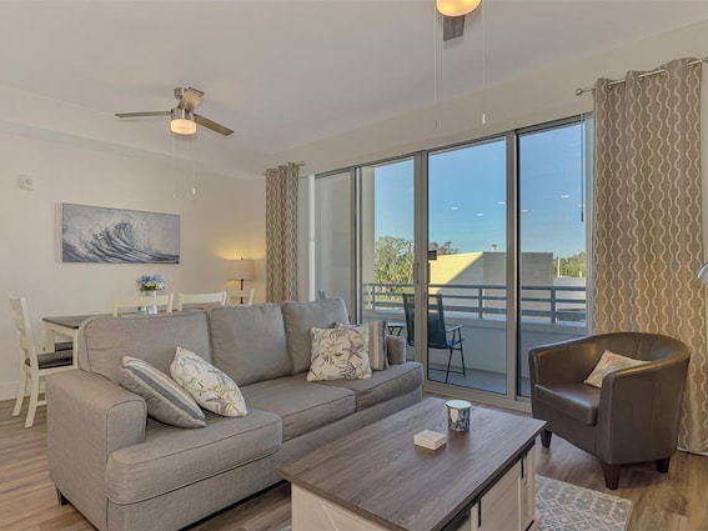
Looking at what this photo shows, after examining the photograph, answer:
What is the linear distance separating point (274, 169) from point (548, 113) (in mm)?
3400

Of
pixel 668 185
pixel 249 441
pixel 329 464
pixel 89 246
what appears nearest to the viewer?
pixel 329 464

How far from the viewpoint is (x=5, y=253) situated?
3.90 meters

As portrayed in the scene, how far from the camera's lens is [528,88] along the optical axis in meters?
3.48

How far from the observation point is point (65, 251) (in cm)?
424

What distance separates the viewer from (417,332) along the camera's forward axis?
423 centimetres

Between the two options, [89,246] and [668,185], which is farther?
[89,246]

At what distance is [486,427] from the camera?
77.0 inches

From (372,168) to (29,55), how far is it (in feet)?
10.4

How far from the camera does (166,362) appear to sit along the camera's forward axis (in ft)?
7.50

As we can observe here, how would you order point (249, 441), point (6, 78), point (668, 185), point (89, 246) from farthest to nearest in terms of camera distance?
point (89, 246), point (6, 78), point (668, 185), point (249, 441)

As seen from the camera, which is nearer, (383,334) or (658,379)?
(658,379)

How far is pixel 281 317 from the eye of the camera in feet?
10.1

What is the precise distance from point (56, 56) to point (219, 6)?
149 centimetres

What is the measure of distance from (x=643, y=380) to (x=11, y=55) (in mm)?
4691

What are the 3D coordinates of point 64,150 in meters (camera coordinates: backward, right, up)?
(-4.26, -2.97, 1.18)

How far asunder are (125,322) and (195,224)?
132 inches

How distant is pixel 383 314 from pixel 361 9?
2992 millimetres

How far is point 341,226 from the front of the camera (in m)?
5.08

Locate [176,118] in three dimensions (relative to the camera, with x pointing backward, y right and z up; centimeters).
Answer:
(-348, -148, 123)

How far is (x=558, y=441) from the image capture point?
2891 mm

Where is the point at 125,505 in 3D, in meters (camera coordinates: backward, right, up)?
(-1.62, -0.89, -0.93)

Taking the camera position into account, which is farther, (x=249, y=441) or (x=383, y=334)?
(x=383, y=334)
